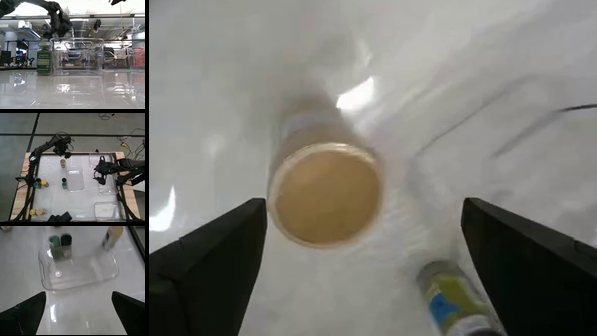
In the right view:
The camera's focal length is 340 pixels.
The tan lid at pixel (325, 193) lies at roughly 0.162 m from the camera.
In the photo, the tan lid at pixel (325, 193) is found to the left of the gripper.
